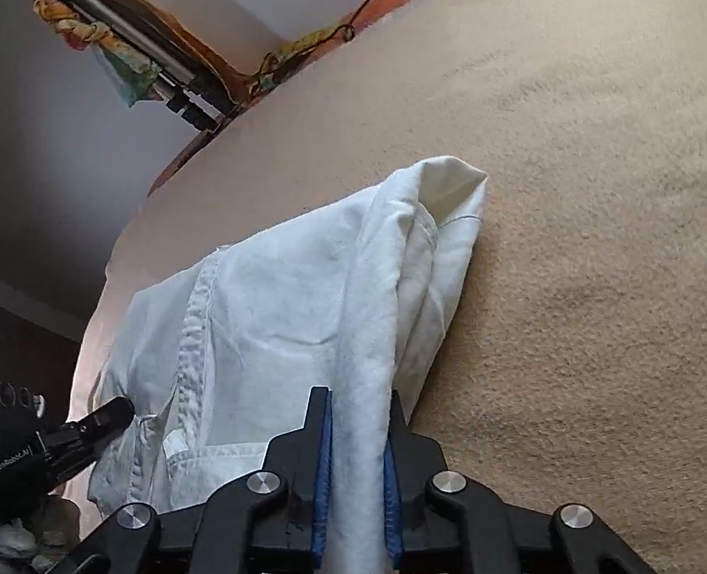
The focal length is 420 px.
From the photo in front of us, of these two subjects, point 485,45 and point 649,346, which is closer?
point 649,346

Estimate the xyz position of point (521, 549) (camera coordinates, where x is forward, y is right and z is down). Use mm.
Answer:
(62, 31, 49)

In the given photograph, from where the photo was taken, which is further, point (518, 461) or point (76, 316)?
point (76, 316)

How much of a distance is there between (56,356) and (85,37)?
60.43 inches

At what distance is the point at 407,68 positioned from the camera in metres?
0.281

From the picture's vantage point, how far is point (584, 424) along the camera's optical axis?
12.0 centimetres

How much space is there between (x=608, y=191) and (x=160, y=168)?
727 mm

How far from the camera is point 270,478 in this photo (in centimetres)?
7.9

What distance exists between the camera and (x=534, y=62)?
0.210 meters

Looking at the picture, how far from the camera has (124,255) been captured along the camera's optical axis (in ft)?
1.794

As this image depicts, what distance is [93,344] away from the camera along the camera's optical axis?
520 mm

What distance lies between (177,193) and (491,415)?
0.471 meters

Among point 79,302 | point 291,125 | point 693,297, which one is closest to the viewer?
point 693,297

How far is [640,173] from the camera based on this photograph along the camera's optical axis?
0.144m

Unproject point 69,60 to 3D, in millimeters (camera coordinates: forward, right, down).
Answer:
(435, -406, -329)

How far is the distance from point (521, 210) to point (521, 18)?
0.558ft

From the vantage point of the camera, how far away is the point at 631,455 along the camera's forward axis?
105mm

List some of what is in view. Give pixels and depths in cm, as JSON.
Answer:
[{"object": "beige blanket", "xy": [649, 205], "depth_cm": 13.6}, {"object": "folded tripod", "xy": [139, 43], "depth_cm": 38.0}]
